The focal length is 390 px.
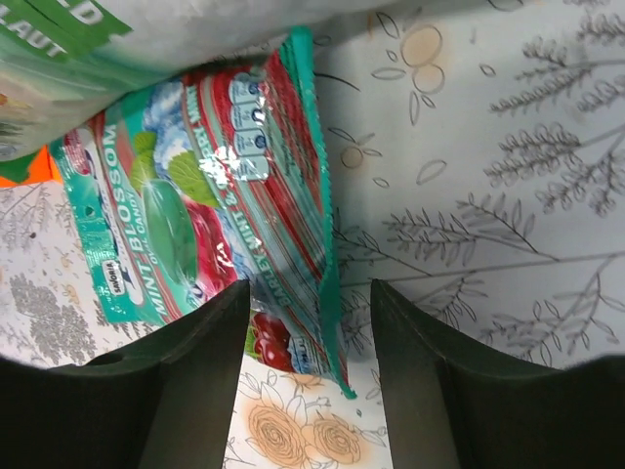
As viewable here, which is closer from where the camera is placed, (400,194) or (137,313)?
(400,194)

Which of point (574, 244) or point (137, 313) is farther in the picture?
point (137, 313)

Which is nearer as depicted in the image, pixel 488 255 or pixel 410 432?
pixel 410 432

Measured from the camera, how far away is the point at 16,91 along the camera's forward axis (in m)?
0.12

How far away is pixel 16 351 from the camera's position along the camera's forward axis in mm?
401

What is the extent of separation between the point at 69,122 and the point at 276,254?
0.10 metres

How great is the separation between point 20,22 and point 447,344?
0.415 ft

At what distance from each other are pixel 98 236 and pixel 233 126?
135 mm

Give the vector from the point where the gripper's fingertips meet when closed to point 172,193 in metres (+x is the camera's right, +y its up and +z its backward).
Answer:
(-0.055, 0.037, -0.005)

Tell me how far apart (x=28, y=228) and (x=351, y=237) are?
280 mm

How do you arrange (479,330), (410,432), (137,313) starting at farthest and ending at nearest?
1. (137,313)
2. (479,330)
3. (410,432)

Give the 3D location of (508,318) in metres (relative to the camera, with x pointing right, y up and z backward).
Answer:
(0.066, -0.027, -0.129)

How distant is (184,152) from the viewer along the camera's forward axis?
0.14 meters

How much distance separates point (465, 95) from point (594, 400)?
0.10 meters

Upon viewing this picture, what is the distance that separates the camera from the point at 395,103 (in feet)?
0.42

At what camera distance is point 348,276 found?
0.16 metres

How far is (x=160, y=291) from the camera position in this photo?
19.1cm

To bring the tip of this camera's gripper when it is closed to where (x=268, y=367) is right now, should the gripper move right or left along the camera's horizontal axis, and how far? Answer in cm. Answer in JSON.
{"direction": "left", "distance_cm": 2.2}

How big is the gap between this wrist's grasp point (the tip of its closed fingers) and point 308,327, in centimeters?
1.6

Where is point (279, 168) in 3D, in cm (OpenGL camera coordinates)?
(-1.1, 2.4, -12.9)

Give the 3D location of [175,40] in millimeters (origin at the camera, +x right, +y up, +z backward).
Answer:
(-36, 52, -100)

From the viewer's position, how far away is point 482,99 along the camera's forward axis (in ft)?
0.37

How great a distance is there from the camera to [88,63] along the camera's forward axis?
107mm

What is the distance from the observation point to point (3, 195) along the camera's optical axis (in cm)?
30.5

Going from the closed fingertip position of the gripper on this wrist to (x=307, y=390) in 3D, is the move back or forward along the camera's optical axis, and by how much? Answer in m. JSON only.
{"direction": "forward", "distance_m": 0.041}

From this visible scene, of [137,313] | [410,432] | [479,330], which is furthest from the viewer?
[137,313]

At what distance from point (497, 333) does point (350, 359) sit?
2.51 inches
